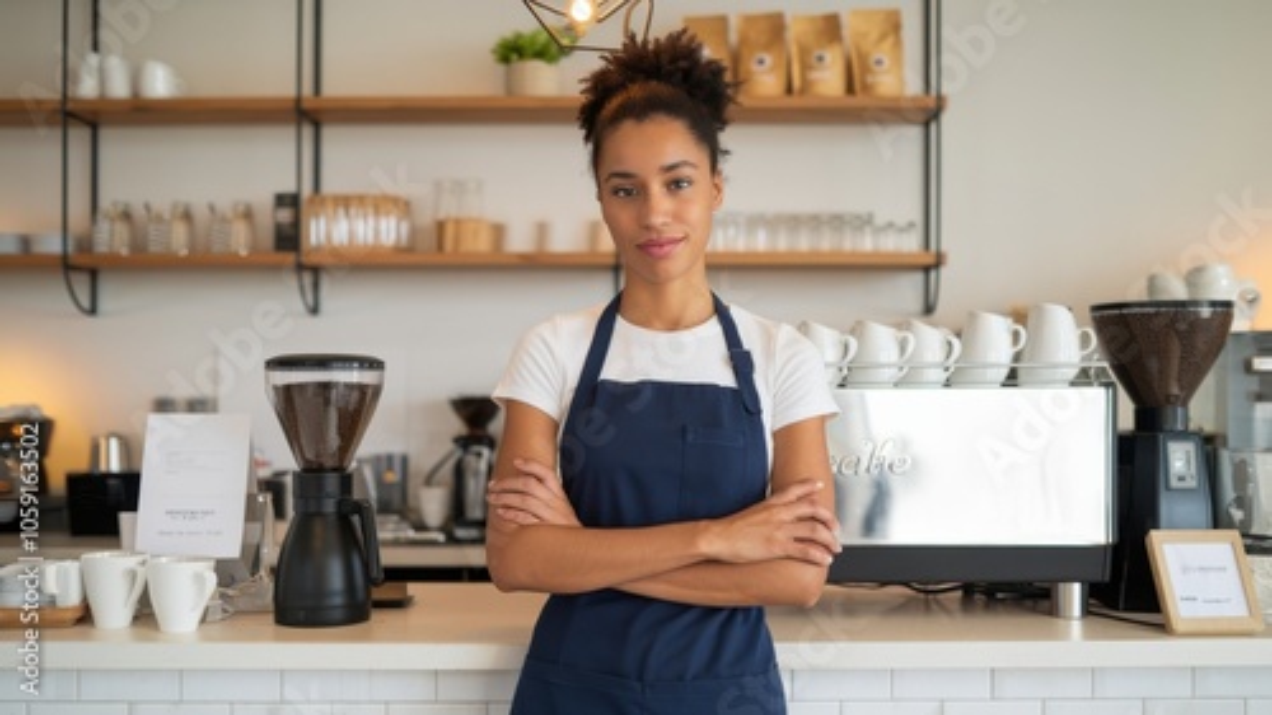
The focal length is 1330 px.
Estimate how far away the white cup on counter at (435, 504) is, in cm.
407.8
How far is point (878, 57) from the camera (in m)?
4.059
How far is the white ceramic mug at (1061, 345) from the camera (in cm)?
220.1
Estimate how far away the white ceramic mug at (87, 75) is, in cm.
417.6
